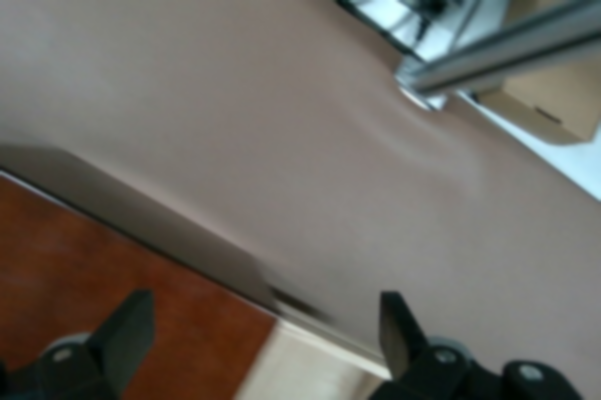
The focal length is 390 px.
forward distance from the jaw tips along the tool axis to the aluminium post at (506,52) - 16 centimeters
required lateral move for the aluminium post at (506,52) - right
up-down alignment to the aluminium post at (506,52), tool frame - up: 14 centimeters
